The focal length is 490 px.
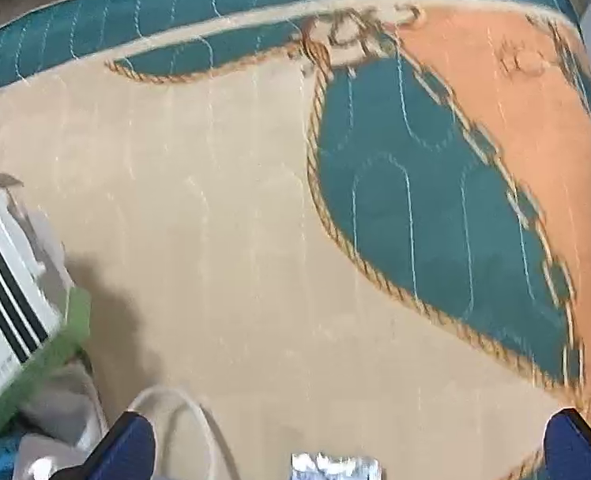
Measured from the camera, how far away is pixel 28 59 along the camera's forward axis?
21.6 cm

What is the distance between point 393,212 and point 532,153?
5.6 centimetres

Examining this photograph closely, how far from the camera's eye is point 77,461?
0.448 feet

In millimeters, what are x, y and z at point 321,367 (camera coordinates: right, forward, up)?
(8, 156, -42)

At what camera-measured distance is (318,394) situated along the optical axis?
0.154 m

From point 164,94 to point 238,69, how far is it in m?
0.033

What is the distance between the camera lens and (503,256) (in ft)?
0.492

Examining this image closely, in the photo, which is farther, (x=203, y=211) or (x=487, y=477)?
(x=203, y=211)

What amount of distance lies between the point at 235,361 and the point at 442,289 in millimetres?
75

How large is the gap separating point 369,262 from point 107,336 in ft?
0.345

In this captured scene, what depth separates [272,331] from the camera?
0.537 ft

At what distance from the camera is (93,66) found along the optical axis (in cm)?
20.6

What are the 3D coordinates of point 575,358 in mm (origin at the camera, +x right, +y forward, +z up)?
(90, 135, -37)

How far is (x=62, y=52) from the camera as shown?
0.694 ft

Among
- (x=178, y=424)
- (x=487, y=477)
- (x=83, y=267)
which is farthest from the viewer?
(x=83, y=267)

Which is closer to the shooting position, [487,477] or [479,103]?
[487,477]

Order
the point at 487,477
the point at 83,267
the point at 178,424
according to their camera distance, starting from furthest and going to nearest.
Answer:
1. the point at 83,267
2. the point at 178,424
3. the point at 487,477

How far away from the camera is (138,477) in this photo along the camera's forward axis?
97 millimetres

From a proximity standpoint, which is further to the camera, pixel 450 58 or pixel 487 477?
pixel 450 58

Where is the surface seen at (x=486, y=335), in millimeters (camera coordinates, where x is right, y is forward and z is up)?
(61, 144, -30)

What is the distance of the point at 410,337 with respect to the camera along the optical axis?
0.494 ft

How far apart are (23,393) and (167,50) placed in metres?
0.150
